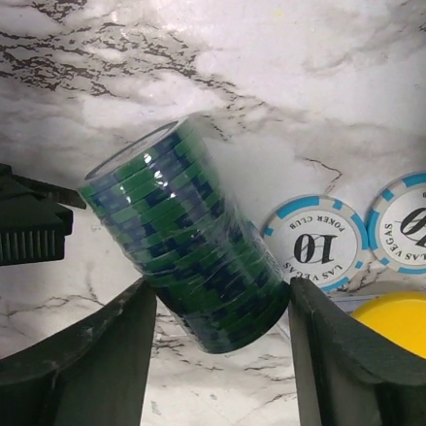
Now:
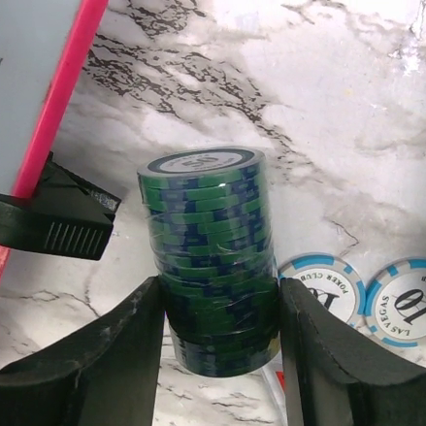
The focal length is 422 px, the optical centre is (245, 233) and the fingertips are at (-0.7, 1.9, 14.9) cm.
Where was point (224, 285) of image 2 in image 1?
[192, 264]
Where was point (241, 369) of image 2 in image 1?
[247, 337]
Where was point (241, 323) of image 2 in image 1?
[226, 294]
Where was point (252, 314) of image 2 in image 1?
[235, 281]
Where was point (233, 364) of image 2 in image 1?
[237, 335]
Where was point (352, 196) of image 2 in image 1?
[319, 126]
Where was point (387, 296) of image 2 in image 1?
[390, 223]
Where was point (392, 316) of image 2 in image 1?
[402, 243]
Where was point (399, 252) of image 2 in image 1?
[390, 173]
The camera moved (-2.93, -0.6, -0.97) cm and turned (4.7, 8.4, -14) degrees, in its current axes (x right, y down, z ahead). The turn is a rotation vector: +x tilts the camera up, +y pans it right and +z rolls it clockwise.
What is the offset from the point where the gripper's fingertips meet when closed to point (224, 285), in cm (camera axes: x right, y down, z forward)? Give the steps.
Match in image 1: (192, 264)
Lens distortion: small
Without the rotation = (192, 264) rotated by (-4.7, -8.4, 14) degrees = (117, 278)
Shift in x = 117 - 224 = -107 px
Pixels from centre = 117 - 245 = -128 px
Depth = (focal length * move right - pixels from centre * move ahead) / shift = (422 * (-2.93) - (-128) * (-0.97)) / (-107) = (-1236.46 - 124.16) / (-107) = -1360.62 / (-107) = 12.7 cm
Right of the camera = (x - centre x) * depth / focal length = (224 - 245) * 12.7 / 422 = -0.6 cm
Down from the camera = (y - centre y) * depth / focal length = (285 - 233) * 12.7 / 422 = 1.6 cm
From the fingertips = (right, down, depth) - fingertips = (-0.6, 1.6, 12.7) - (-0.7, 1.9, 14.9) = (0.1, -0.3, -2.2) cm
Between the fingers? no
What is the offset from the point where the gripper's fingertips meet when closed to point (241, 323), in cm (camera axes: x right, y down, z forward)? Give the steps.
Match in image 1: (226, 294)
Lens distortion: small
Without the rotation = (226, 294) rotated by (-4.7, -8.4, 14) degrees = (144, 317)
Shift in x = 144 - 241 = -97 px
Pixels from centre = 144 - 245 = -101 px
Depth = (focal length * move right - pixels from centre * move ahead) / shift = (422 * (-2.93) - (-101) * (-0.97)) / (-97) = (-1236.46 - 97.97) / (-97) = -1334.43 / (-97) = 13.8 cm
Right of the camera = (x - centre x) * depth / focal length = (241 - 245) * 13.8 / 422 = -0.1 cm
Down from the camera = (y - centre y) * depth / focal length = (323 - 233) * 13.8 / 422 = 2.9 cm
From the fingertips = (right, down, depth) - fingertips = (-0.1, 2.9, 13.8) - (-0.7, 1.9, 14.9) = (0.6, 1.0, -1.1) cm
Between the fingers? yes
